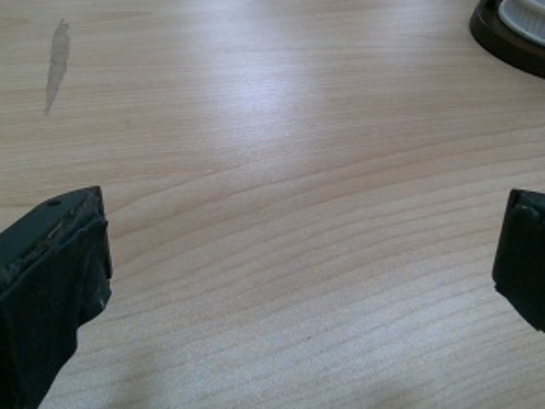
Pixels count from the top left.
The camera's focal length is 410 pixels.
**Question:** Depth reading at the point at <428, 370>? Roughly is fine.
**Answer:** 5in

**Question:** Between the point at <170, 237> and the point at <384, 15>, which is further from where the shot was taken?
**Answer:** the point at <384, 15>

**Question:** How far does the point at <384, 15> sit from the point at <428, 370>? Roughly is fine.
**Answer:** 9in

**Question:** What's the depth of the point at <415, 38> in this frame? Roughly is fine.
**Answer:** 10in

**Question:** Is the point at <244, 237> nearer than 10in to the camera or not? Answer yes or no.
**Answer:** yes

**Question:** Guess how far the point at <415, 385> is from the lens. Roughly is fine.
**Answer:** 4in

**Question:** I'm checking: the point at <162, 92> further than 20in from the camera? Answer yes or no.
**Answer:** no

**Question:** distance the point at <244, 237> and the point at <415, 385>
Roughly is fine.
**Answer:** 3in

